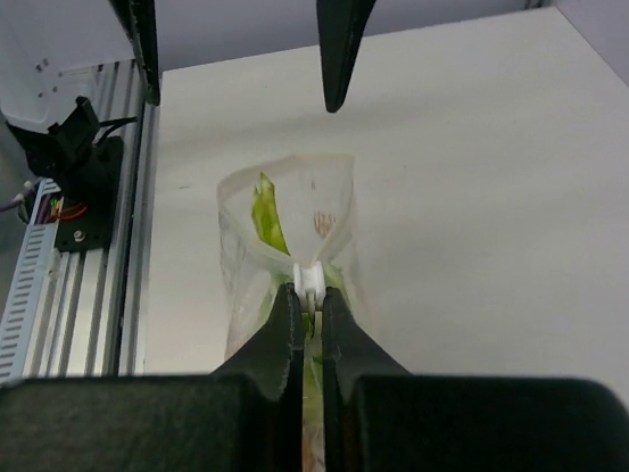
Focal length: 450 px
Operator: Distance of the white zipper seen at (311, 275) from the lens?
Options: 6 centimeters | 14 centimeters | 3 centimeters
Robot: 14 centimeters
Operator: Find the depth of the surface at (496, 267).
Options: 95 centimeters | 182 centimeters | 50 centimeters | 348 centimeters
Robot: 50 centimeters
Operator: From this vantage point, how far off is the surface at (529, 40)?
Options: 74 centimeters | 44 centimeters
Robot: 74 centimeters
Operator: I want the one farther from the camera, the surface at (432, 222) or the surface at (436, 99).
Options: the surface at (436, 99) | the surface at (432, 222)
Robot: the surface at (436, 99)
